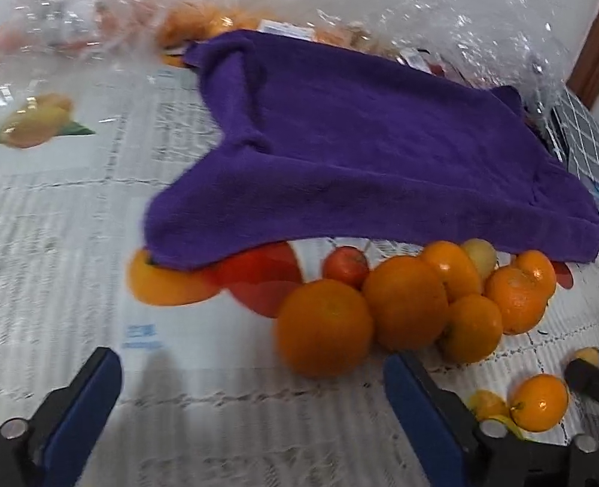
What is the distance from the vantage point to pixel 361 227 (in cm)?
20.2

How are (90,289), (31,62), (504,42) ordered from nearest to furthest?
(90,289)
(31,62)
(504,42)

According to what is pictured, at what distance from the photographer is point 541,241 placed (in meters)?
0.238

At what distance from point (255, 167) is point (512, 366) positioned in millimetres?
179

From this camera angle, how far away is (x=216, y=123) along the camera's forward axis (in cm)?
24.6

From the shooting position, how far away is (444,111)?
370mm

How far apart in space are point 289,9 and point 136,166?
0.287 m

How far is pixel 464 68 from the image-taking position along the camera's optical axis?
0.401 meters

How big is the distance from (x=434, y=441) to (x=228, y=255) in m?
0.125

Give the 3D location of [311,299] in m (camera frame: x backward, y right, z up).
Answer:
(-0.140, 0.005, -0.021)

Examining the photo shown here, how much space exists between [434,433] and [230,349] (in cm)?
9.2

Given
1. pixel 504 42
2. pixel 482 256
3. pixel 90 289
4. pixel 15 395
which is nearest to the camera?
pixel 15 395

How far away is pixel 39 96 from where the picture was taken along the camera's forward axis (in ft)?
0.699

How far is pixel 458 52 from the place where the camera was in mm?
400

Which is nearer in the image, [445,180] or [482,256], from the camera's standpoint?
[482,256]

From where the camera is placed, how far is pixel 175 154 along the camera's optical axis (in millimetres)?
215

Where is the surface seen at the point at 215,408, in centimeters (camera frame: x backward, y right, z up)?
(-12.7, -3.1, -6.3)

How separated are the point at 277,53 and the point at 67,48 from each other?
190 millimetres

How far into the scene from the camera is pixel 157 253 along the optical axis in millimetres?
153

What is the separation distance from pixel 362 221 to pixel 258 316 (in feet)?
0.262

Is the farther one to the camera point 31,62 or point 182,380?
point 31,62

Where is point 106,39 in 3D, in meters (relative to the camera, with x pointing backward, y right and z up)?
(-0.250, -0.160, 0.180)

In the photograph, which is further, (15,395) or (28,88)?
(28,88)
